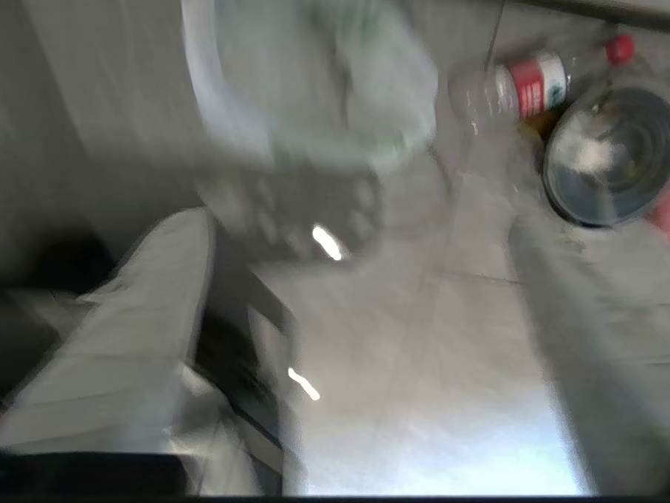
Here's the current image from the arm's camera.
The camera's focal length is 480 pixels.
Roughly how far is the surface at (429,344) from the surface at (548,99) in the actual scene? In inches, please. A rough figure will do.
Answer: 16 inches
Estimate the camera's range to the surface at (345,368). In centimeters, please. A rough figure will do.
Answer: 77 centimeters
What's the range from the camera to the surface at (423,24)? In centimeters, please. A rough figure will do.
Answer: 60 centimeters
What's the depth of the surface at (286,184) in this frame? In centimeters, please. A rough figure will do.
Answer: 66 centimeters
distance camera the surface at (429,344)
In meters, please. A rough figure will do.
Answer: 0.76 meters
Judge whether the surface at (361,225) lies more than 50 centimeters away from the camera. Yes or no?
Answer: yes
